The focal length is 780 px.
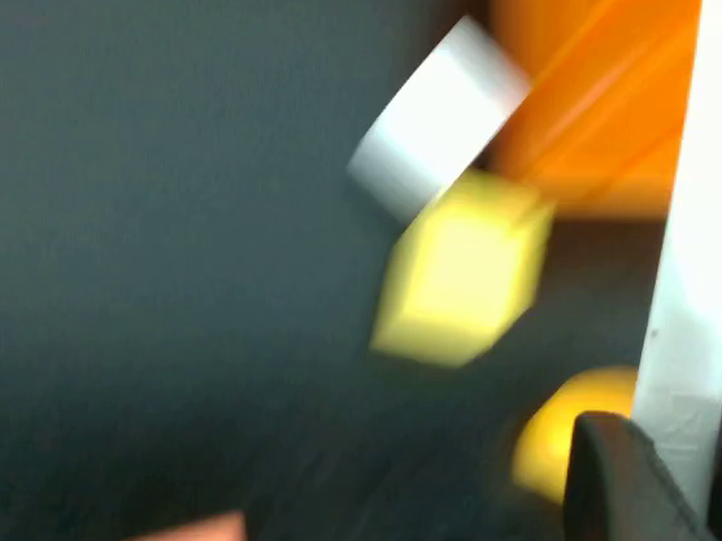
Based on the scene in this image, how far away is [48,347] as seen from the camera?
11.53 inches

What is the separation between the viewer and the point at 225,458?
294 mm

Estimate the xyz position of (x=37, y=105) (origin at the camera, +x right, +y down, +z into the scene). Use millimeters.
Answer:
(-132, -67, 323)

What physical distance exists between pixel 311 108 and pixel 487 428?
0.526ft

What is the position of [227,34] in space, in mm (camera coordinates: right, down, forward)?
(-60, -106, 355)

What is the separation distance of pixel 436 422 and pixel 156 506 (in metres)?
0.112

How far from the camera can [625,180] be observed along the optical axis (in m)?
0.335

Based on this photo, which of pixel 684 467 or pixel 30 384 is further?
pixel 30 384

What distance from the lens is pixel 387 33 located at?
376mm

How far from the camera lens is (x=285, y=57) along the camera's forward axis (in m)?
0.359

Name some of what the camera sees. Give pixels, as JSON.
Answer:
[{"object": "small white block", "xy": [435, 116]}, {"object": "white knife", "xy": [710, 213]}, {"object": "holder", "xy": [591, 69]}]

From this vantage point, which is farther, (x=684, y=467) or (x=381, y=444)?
(x=381, y=444)

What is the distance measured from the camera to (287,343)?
315 mm

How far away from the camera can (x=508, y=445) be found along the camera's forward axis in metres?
0.322

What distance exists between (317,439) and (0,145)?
0.171 meters

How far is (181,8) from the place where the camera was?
353mm

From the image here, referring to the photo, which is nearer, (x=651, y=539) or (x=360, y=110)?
(x=651, y=539)

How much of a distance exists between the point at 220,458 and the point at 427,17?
0.759ft
